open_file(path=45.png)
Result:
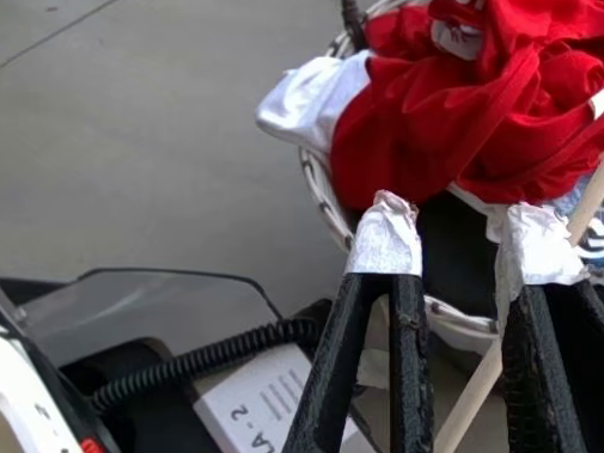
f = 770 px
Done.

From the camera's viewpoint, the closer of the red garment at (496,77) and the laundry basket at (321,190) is the red garment.
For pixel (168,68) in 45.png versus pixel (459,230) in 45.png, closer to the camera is pixel (459,230) in 45.png.
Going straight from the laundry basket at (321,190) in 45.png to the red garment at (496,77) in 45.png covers 6.7 inches.
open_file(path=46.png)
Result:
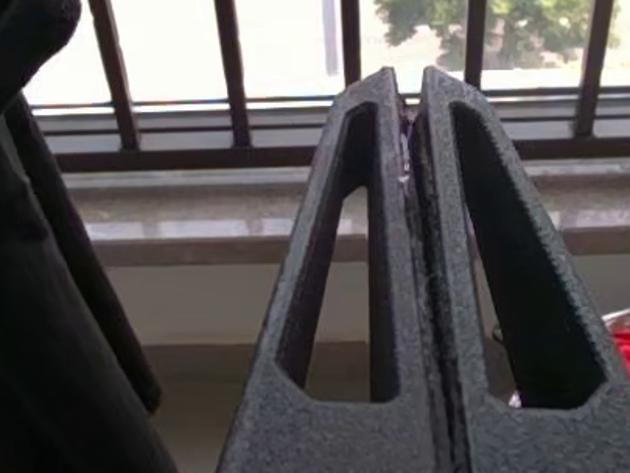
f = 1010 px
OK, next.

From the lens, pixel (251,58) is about 42.5 inches away.
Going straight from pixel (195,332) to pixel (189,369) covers 3.2 inches.
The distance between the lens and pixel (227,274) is 45.1 inches.
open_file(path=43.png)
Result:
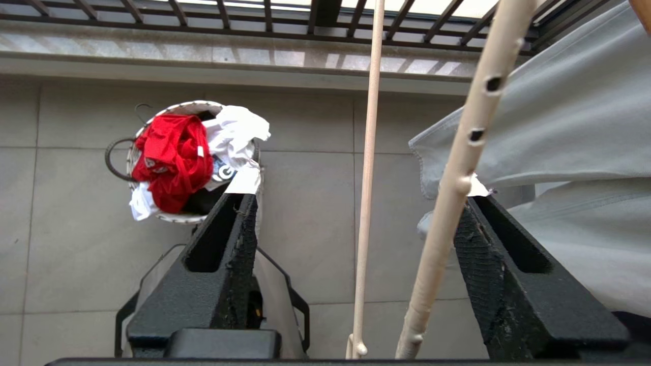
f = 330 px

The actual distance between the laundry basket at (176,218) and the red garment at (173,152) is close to 8.0 inches.
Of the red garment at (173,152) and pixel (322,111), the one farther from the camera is pixel (322,111).
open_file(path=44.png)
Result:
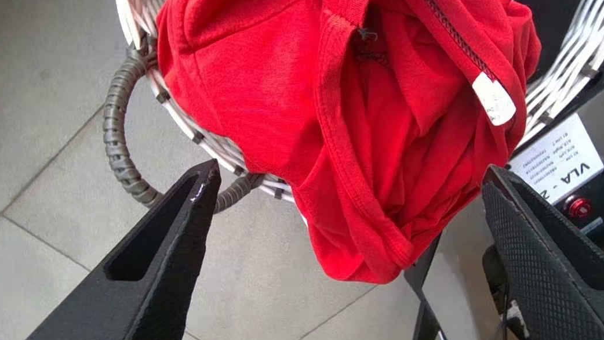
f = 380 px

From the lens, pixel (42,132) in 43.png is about 47.4 inches away.
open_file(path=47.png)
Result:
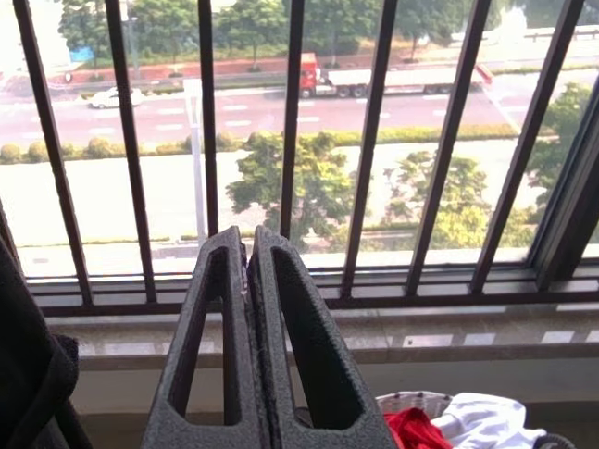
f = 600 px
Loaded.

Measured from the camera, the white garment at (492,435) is 36.8 inches away.
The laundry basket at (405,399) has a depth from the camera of 39.3 inches.
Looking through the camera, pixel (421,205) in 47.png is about 44.2 inches away.
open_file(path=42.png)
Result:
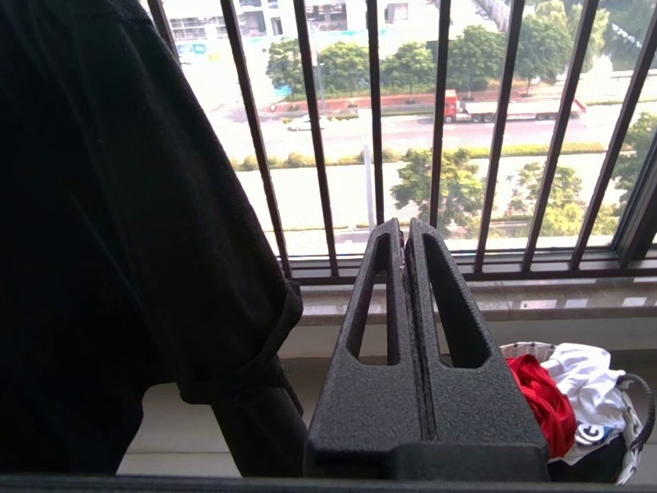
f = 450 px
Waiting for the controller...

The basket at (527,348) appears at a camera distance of 37.1 inches.
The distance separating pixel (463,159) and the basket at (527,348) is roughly 17.3 inches.
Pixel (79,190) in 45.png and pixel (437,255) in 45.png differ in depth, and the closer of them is pixel (437,255) in 45.png.
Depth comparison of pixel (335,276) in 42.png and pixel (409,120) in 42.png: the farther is pixel (335,276) in 42.png.
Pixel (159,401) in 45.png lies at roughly 25.9 inches from the camera.
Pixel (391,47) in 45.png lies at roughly 24.5 inches from the camera.
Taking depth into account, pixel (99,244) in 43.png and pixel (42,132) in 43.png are 18.0 inches apart.
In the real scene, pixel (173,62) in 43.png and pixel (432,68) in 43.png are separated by 32.7 inches, point to point.
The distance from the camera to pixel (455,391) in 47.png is 49.8 inches.
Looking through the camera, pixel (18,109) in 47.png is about 34.8 inches away.
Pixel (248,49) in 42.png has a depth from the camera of 32.6 inches.
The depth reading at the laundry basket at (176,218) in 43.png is 37.3 inches.
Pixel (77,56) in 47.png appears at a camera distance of 33.3 inches.
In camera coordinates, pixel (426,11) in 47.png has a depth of 35.3 inches.
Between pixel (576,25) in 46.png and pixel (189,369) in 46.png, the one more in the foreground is pixel (576,25) in 46.png.
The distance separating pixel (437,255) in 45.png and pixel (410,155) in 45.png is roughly 3.1 inches.
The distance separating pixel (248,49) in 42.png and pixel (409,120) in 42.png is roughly 13.2 inches.
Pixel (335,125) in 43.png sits 51.9 inches from the camera.
